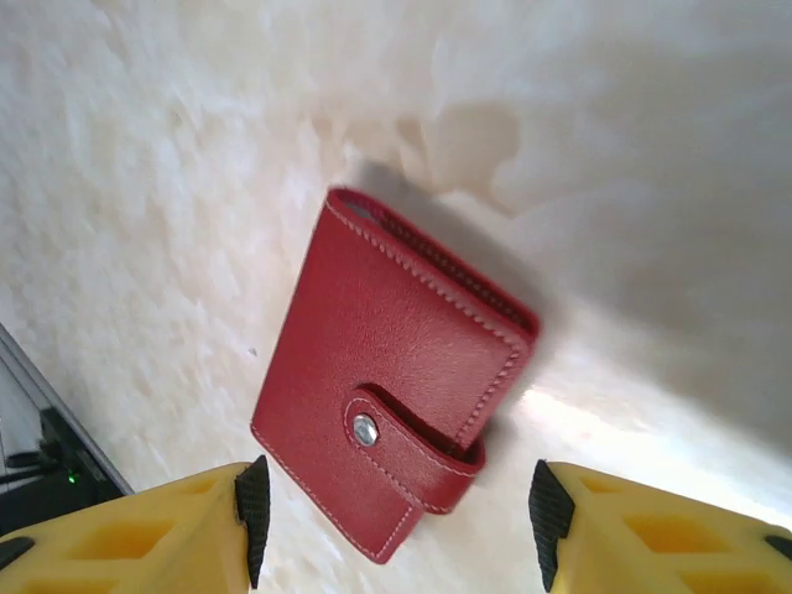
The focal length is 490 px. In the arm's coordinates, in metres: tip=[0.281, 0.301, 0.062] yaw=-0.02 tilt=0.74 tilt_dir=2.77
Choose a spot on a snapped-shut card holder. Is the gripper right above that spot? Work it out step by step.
Snapped-shut card holder: pixel (390, 408)
Going straight down, the gripper lands at: (525, 399)
Gap right in the image ≈ -0.032 m
Gap up in the image ≈ -0.006 m
Image right, in the arm's axes = (cos(yaw), sin(yaw)) = (cos(-0.02), sin(-0.02)) = (1.000, -0.020)
Image up, in the arm's axes = (-sin(yaw), cos(yaw)) = (0.020, 1.000)
Move = gap right * image right + gap up * image up = -0.032 * (1.000, -0.020) + (-0.006) * (0.020, 1.000) = (-0.032, -0.005) m
Goal = tip + move = (0.281, 0.301) + (-0.032, -0.005) = (0.249, 0.296) m
Distance to move = sqrt((-0.032)^2 + (-0.005)^2) = 0.032 m
Lined up (within 0.02 m)? 0.032 >= 0.02, so no
